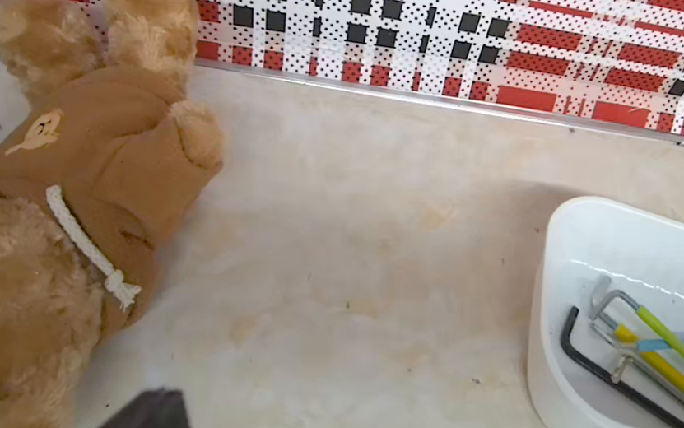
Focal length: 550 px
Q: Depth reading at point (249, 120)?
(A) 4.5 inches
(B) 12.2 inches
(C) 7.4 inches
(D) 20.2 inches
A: D
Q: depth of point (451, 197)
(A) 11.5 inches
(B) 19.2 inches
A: B
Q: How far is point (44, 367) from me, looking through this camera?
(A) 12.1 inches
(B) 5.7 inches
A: A
